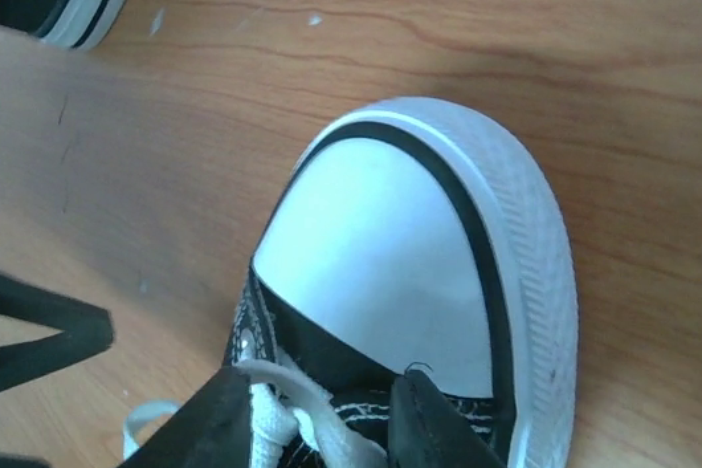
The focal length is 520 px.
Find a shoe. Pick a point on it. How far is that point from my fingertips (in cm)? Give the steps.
Where the fingertips would meet: pixel (325, 398), depth ≈ 9.5 cm
Shoe: pixel (412, 251), depth ≈ 10.7 cm
Forward = object depth − fingertip depth = 10.7 − 9.5 = 1.2 cm
Right of the fingertips ≈ 1.8 cm
Down from the fingertips ≈ -2.6 cm
Distance = √(forward² + right² + down²) = √(1.2² + 1.8² + (-2.6)²) = 3.4 cm
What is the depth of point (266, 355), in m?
0.125
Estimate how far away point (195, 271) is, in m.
0.211
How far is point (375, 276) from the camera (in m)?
0.111
